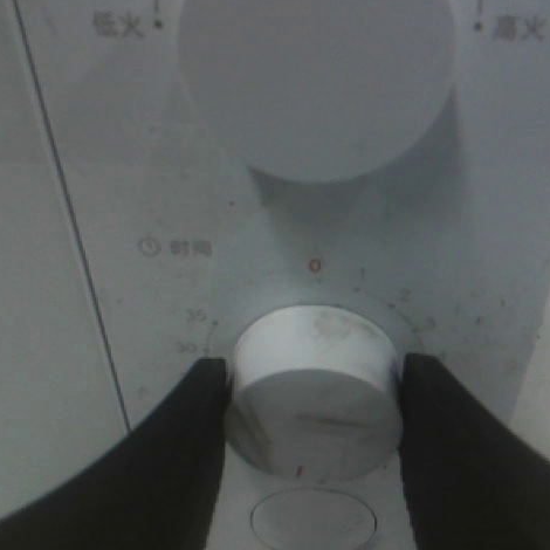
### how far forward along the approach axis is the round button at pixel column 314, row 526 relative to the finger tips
Approximately 2.6cm.

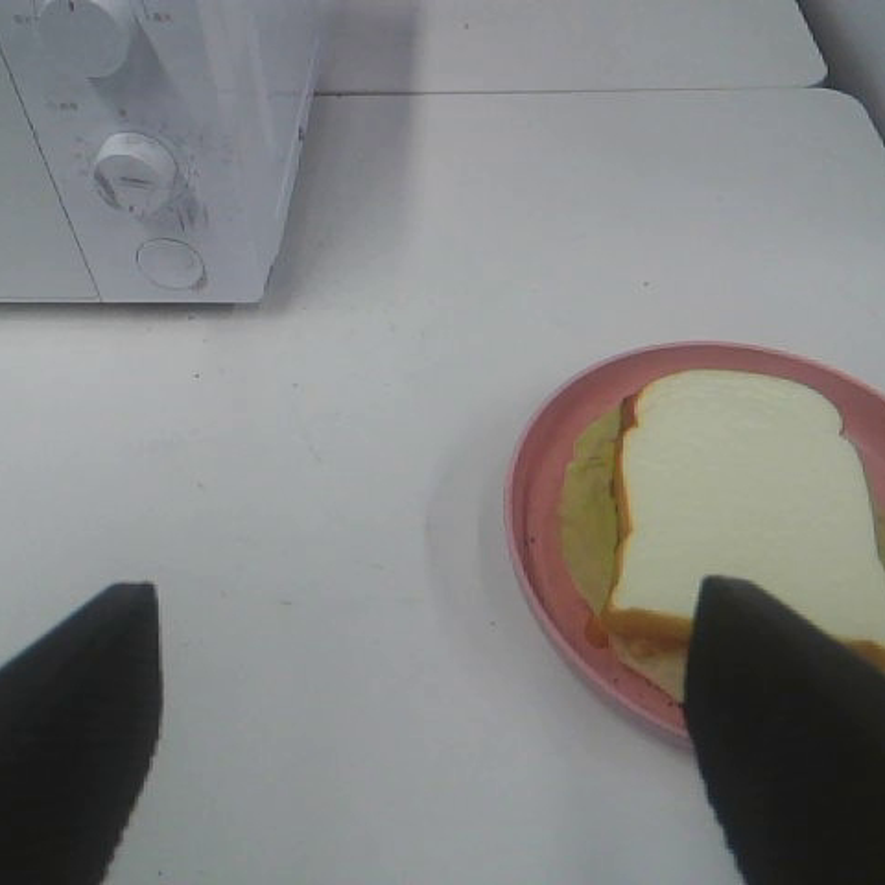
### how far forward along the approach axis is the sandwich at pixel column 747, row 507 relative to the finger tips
Approximately 23.0cm.

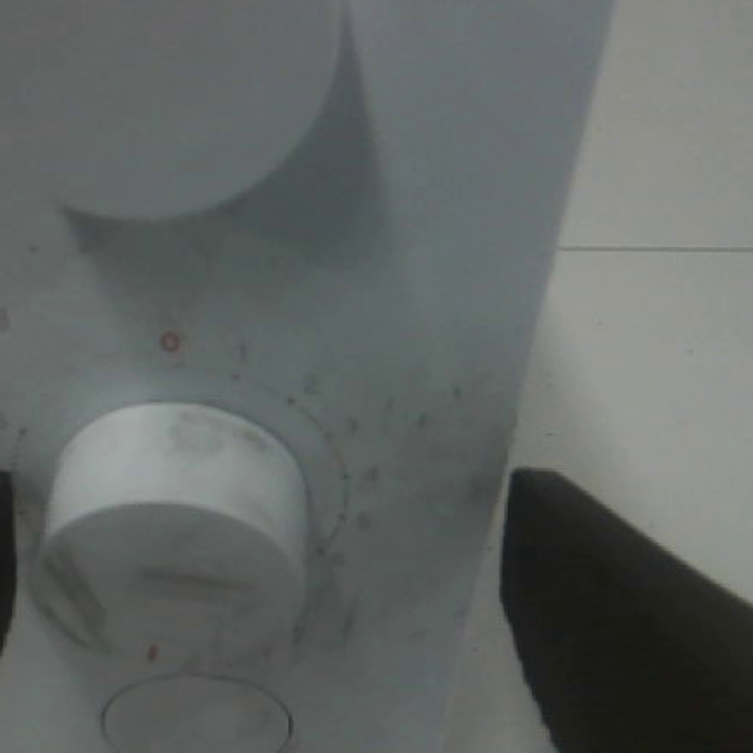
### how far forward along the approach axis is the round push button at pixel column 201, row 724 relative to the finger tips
Approximately 2.4cm.

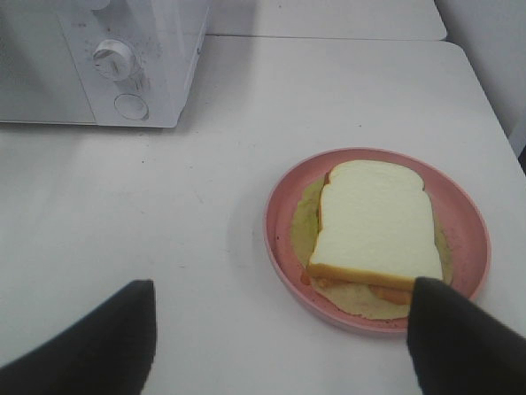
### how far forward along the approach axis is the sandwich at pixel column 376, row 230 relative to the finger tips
Approximately 23.7cm.

